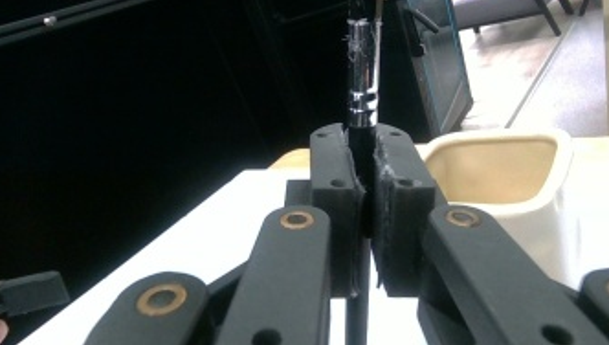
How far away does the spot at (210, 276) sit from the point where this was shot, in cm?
41.4 centimeters
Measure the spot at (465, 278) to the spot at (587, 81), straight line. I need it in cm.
244.8 centimeters
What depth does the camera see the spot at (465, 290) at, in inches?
2.4 inches
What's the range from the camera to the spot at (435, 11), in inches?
64.7 inches
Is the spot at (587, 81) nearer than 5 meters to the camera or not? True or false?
true
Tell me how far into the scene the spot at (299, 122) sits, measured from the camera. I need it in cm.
152.1 centimeters
